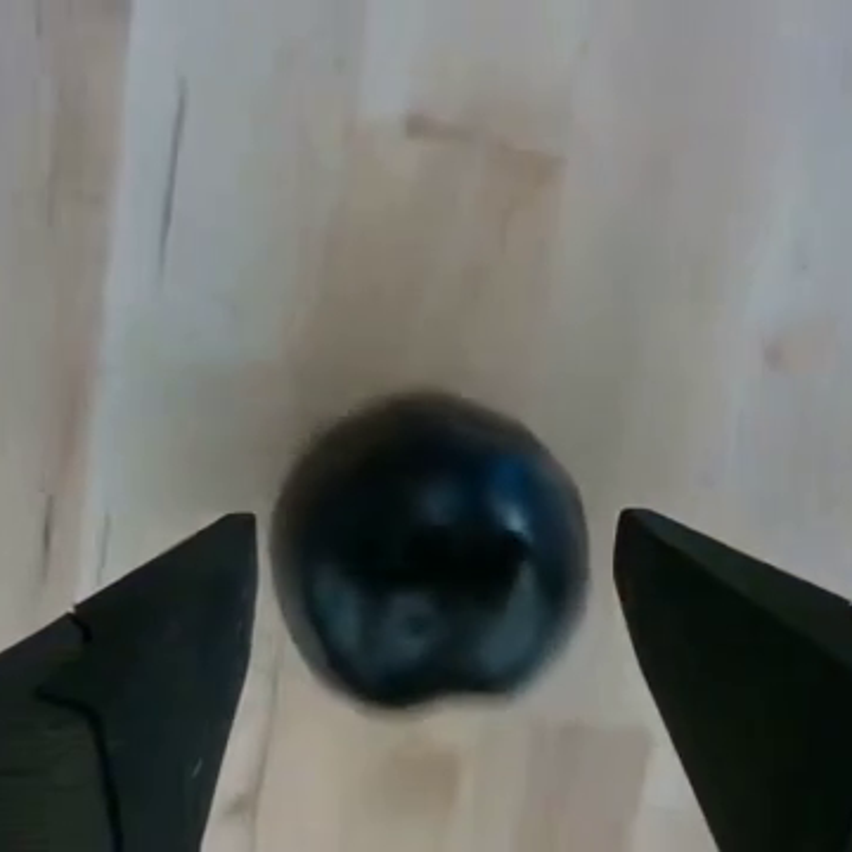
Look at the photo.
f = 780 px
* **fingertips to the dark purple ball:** 15 mm
